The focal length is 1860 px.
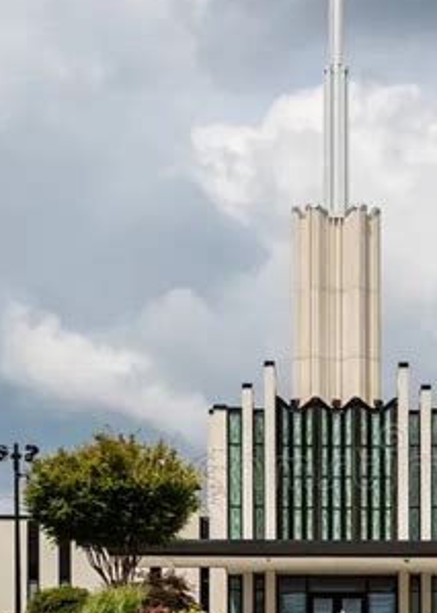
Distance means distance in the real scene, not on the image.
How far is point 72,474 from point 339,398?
82.7 feet

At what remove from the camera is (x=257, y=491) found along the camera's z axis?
7218 centimetres

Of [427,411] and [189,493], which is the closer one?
[189,493]

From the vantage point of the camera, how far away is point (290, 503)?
71886mm

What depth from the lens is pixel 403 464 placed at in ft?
236

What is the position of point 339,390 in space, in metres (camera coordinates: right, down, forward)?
(4.92, 3.41, 75.50)

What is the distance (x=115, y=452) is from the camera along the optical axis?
52.2 metres

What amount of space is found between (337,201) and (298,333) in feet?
19.8

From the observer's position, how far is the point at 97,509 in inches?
2013

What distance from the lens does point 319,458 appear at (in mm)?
72528

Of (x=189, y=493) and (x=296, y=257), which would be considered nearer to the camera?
(x=189, y=493)

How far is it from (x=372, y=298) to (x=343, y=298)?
1195mm

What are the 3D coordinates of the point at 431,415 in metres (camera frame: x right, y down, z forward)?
(8.39, 4.26, 72.80)

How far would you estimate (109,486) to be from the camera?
167 feet

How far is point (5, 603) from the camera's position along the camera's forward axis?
7234 centimetres

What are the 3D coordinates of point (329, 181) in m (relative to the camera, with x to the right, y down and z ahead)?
(4.66, -5.25, 78.66)

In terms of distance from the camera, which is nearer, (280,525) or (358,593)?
(358,593)

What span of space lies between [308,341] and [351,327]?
1.86 meters

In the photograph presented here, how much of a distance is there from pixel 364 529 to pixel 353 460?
2846mm

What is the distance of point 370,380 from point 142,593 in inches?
1514

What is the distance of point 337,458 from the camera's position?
7249 centimetres
